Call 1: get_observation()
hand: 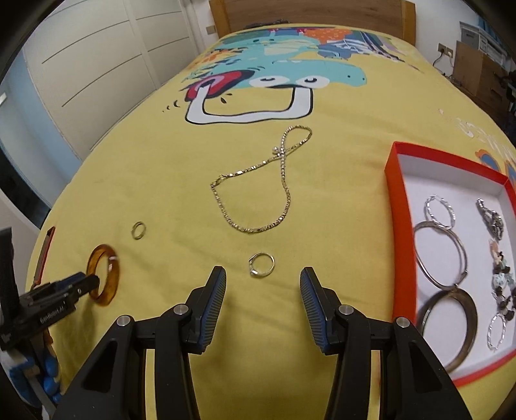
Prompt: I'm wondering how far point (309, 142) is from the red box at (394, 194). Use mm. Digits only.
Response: 111

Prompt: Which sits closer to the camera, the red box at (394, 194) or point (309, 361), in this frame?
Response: point (309, 361)

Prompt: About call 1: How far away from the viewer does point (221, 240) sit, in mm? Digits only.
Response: 169

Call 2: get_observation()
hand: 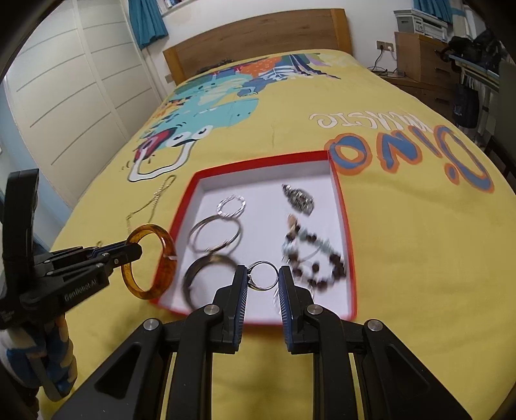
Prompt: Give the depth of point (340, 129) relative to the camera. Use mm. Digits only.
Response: 339

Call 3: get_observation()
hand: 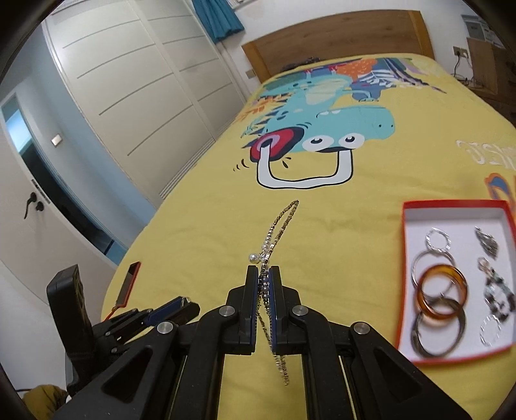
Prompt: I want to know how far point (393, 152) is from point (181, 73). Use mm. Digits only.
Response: 1454

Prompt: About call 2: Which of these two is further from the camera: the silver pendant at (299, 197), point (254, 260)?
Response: silver pendant at (299, 197)

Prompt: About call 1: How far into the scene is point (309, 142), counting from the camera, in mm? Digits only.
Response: 210

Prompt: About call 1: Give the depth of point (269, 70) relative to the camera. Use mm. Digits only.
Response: 396

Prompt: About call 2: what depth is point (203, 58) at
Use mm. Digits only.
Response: 1222

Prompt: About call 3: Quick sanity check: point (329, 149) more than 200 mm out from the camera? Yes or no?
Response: Yes

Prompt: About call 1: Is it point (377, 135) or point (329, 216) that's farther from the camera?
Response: point (377, 135)

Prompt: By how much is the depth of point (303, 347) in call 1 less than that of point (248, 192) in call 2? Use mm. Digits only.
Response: 165

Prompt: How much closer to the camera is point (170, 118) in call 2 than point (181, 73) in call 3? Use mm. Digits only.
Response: 311

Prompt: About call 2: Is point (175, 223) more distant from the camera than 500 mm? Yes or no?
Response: No

